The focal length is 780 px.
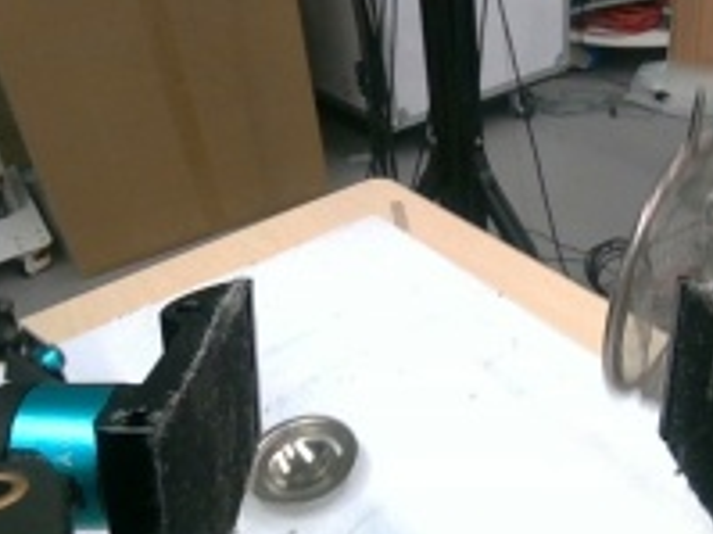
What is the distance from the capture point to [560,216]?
202.8 cm

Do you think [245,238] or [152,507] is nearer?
[152,507]

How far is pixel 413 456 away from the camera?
0.49 meters

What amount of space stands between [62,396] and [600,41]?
2.90 meters

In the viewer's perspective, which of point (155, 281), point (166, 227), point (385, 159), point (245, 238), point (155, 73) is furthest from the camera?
point (166, 227)

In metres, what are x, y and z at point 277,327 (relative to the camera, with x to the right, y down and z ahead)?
(-0.063, 0.050, 0.633)

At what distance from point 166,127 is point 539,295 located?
1.56 meters

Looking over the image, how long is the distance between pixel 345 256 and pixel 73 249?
59.05 inches

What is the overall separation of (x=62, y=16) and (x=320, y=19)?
0.87m

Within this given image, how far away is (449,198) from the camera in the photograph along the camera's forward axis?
1624 millimetres

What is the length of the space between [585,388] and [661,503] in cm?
10.5

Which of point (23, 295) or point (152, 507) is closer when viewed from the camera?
point (152, 507)

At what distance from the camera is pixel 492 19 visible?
2.38 metres

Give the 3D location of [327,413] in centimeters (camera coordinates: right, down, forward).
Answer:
(-1.9, 10.2, 53.6)

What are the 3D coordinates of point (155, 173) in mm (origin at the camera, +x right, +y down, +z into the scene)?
(-517, -238, 2049)

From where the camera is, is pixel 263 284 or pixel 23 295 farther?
pixel 23 295

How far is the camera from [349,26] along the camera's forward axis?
7.636ft

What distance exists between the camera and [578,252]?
1.87 m

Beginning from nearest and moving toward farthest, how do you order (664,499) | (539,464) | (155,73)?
(664,499), (539,464), (155,73)

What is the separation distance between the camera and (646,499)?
1.409ft

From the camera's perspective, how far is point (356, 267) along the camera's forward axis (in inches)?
27.51

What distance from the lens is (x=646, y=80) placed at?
2.60m

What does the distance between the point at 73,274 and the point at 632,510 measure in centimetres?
188.4
